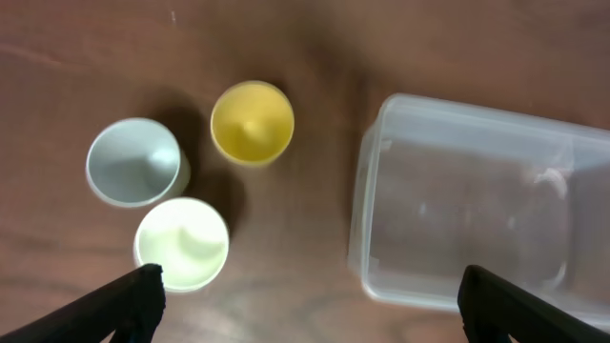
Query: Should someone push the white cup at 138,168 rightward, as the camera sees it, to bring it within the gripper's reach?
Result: yes
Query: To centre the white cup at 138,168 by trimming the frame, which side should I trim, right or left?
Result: right
